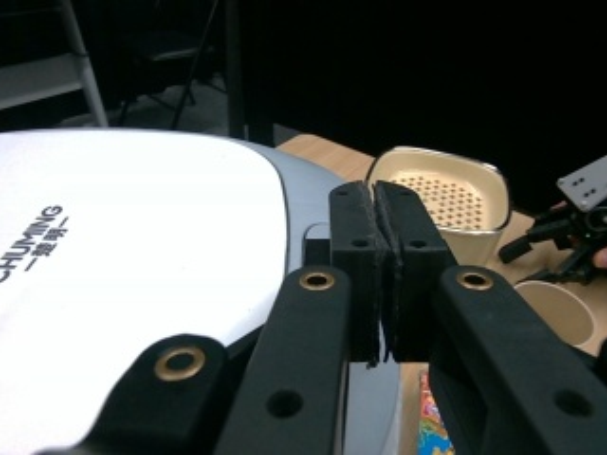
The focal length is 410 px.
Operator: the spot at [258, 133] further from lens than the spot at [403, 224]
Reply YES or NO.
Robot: YES
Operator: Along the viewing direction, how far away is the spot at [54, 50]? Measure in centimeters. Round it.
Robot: 197 centimetres
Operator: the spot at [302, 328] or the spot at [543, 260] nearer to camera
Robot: the spot at [302, 328]
